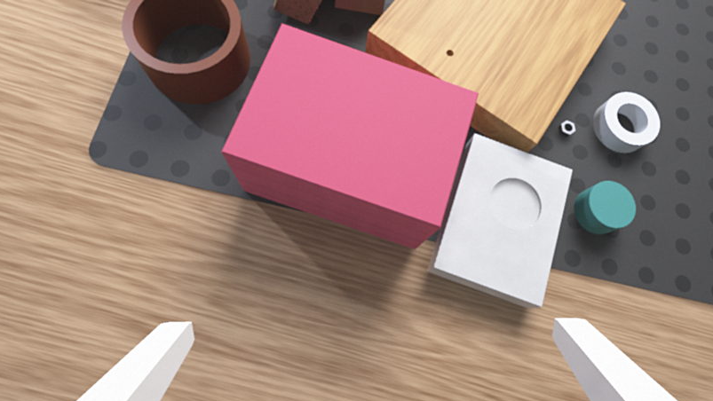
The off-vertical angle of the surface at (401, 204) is 90°.
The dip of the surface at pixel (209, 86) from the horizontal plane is 90°.
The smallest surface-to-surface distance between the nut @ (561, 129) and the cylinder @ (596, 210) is 6 cm.
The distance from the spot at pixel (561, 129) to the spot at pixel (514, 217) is 11 cm.
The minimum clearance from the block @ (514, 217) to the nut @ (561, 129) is 4 cm.
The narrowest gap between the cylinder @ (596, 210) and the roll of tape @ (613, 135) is 5 cm.
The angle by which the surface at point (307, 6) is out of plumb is 0°.
